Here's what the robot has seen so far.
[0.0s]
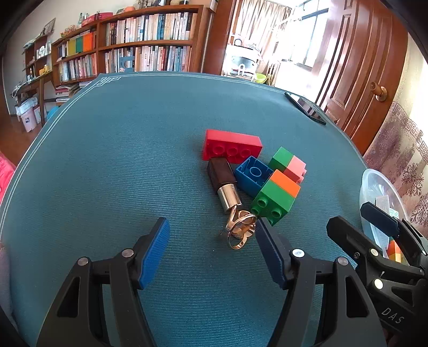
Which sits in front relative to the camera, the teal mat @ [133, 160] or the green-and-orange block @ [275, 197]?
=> The green-and-orange block.
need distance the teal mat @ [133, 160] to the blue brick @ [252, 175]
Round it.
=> 13 cm.
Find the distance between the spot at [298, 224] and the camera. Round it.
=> 15 cm.
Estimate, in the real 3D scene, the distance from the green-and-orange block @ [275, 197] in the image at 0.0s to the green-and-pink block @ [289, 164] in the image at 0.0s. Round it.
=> 5 cm.
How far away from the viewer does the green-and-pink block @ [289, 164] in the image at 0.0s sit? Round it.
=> 16 cm.
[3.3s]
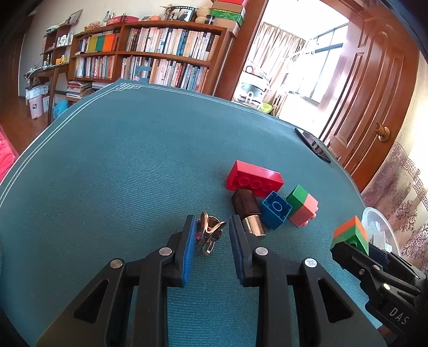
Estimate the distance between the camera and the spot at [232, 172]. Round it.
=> 19 cm.
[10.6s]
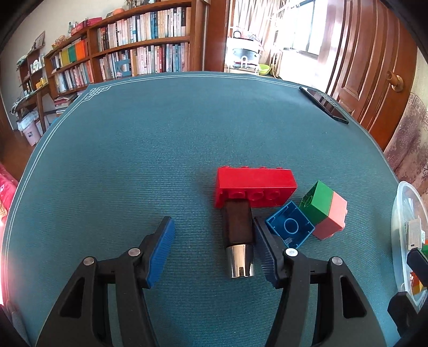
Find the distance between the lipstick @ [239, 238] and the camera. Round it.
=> 10 cm.
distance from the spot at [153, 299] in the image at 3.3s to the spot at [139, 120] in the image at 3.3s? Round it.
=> 27 cm.
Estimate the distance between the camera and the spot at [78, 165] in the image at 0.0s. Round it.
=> 15 cm.
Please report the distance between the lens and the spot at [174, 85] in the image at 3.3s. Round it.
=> 99 cm.
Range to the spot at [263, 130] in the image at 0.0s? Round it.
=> 25 cm.
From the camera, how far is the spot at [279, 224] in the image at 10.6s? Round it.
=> 11 cm.
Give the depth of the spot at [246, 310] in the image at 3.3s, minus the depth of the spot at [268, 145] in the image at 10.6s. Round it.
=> -9 cm.
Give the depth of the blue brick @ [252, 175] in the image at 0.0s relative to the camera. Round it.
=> 16 cm.
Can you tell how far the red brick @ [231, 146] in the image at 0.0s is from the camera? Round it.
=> 17 cm.
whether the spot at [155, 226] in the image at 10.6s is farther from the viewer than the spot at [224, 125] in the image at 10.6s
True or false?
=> False.
